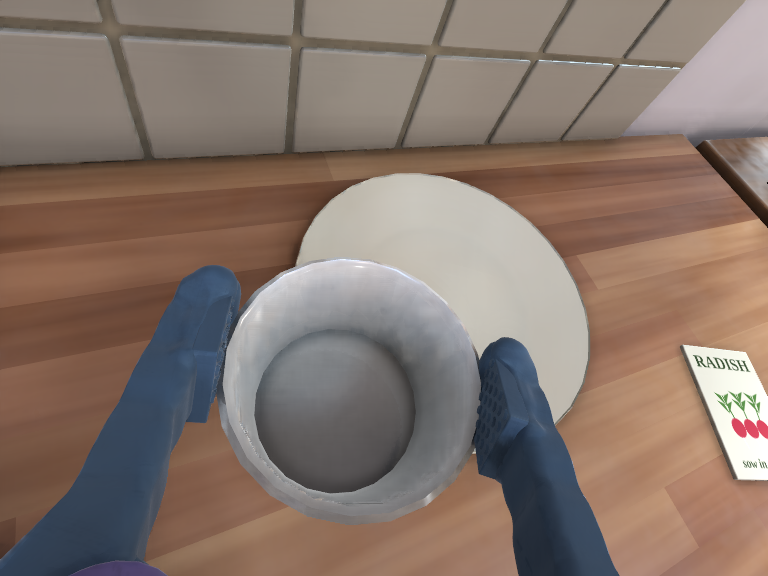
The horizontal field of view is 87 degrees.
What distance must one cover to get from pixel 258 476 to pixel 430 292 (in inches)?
3.15

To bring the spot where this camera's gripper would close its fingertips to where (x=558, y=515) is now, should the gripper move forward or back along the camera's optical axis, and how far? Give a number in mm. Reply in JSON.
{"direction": "back", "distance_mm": 54}

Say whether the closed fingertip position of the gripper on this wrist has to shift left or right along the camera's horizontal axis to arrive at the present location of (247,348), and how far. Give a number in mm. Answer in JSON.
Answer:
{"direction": "left", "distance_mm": 37}

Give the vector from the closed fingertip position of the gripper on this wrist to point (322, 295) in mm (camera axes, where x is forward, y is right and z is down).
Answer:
(18, -16, -15)

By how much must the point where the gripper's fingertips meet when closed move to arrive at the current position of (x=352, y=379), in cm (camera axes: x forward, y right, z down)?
(3.1, -0.5, 2.0)

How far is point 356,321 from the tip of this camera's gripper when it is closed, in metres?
0.036

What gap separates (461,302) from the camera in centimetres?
31.9

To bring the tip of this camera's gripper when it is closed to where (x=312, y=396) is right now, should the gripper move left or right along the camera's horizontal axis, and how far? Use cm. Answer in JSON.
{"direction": "left", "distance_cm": 2.1}

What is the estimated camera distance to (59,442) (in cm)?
21.1

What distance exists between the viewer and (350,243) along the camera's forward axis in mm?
312

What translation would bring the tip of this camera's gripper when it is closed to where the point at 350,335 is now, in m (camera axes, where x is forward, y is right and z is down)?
(0.041, -0.007, 0.003)

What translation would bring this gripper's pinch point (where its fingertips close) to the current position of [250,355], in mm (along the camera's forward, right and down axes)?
(0, -37, 5)

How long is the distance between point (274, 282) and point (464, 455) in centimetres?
7.9

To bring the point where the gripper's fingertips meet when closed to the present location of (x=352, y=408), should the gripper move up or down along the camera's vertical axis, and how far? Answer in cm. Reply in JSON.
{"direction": "down", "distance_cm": 3.0}

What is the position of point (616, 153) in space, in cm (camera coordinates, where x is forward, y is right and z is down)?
(50.2, 29.1, -16.8)

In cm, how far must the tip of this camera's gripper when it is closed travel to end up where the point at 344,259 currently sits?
3.0

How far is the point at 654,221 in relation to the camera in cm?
45.1

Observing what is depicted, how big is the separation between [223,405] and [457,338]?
0.078 meters

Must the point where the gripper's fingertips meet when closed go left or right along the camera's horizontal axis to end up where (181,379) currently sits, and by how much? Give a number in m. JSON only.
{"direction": "left", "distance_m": 0.035}

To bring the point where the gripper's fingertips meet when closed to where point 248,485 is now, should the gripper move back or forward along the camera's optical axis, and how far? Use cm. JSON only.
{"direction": "forward", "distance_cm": 8.9}
